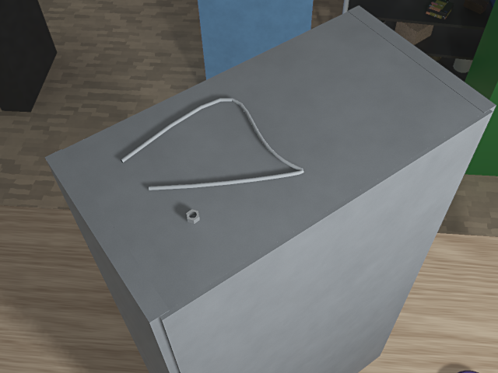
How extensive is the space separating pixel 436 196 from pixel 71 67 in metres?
2.257

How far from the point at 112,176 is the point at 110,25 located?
7.958 ft

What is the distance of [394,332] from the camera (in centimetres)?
104.1

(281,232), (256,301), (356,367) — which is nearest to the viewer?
(281,232)

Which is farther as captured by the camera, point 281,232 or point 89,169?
point 89,169

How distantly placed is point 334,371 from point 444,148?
0.483 m

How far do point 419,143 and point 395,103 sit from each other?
0.166ft

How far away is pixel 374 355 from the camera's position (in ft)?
3.221

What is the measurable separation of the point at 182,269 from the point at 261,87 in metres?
0.205

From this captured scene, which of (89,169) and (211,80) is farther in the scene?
(211,80)

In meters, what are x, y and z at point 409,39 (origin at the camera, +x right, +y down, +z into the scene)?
(0.664, -0.609, 2.337)

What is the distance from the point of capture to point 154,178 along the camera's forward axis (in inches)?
18.81

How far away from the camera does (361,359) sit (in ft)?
3.066

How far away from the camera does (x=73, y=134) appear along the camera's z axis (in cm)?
229.7

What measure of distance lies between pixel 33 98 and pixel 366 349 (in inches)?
76.88

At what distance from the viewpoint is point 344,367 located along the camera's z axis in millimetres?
894

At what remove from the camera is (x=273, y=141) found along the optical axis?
1.639 ft

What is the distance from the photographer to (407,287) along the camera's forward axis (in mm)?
782

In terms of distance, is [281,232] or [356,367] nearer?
[281,232]

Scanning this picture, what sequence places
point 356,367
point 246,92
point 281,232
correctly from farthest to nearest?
point 356,367
point 246,92
point 281,232

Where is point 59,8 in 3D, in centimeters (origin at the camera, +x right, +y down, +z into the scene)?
(-93.9, -88.5, 280.4)

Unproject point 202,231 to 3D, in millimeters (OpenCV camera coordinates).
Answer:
(-36, 35, 445)

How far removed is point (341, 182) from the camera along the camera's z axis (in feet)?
1.546
